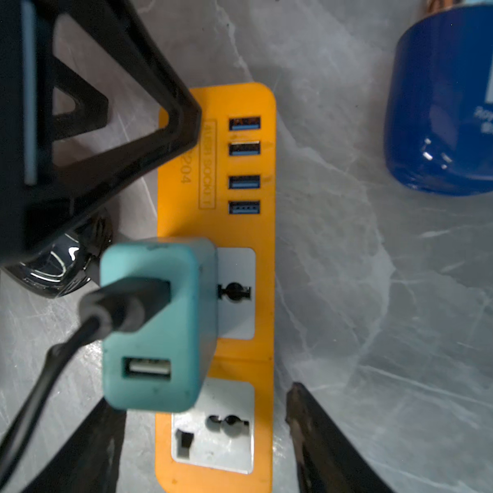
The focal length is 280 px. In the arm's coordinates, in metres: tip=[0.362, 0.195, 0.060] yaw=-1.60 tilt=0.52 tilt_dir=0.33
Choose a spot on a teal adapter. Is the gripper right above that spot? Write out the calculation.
Teal adapter: pixel (157, 360)
Spot straight below the gripper: (216, 377)
Gap right in the image: about -0.011 m
Gap up in the image: about 0.019 m
Image right, in the arm's axes = (cos(yaw), sin(yaw)) = (cos(-1.60), sin(-1.60)) = (-0.029, -1.000)
Image up, in the arm's axes = (-sin(yaw), cos(yaw)) = (1.000, -0.029)
Move = gap right * image right + gap up * image up = -0.011 * (-0.029, -1.000) + 0.019 * (1.000, -0.029) = (0.019, 0.010) m
Target = tip + move = (0.362, 0.195) + (0.019, 0.010) = (0.381, 0.205) m
Length of the move = sqrt(0.019^2 + 0.010^2) = 0.021 m
Lined up (within 0.02 m)? 0.021 >= 0.02, so no
